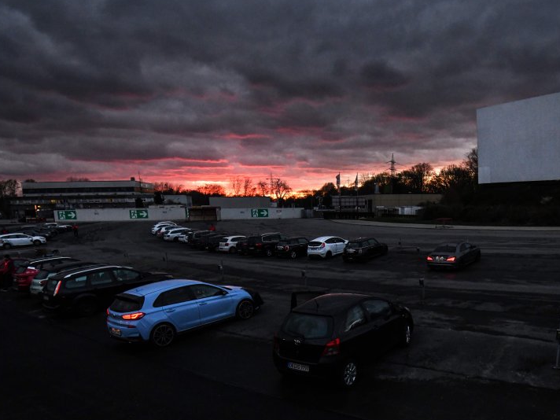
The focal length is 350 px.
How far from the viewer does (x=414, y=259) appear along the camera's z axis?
23.4 metres

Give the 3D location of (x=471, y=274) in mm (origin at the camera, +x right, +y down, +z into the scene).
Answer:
(9832, 3301, 17994)

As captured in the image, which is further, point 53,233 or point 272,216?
point 272,216

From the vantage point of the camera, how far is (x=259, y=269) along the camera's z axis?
72.2ft

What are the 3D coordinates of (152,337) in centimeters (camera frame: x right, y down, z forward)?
(-331, 329, 914)

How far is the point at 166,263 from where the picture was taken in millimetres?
24510

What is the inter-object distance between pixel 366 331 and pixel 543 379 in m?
3.45

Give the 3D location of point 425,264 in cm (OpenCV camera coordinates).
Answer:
(880, 333, 2128)

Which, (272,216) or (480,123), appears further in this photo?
(272,216)

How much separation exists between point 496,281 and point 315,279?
833cm

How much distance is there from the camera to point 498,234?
35127 millimetres

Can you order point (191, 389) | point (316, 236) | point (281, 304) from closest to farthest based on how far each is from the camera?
point (191, 389) → point (281, 304) → point (316, 236)

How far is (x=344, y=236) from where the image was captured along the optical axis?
4091 centimetres

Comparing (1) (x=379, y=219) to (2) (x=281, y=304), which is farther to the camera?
(1) (x=379, y=219)

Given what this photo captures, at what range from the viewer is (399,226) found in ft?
166

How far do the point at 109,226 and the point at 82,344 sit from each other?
50515 millimetres

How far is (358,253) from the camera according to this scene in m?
22.5

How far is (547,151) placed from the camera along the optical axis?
5172cm

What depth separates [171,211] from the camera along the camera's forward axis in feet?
222

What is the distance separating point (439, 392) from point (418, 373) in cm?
83

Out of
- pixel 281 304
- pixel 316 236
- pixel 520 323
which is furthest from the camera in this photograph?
pixel 316 236

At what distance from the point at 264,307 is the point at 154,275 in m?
5.08

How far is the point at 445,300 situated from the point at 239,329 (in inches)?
304
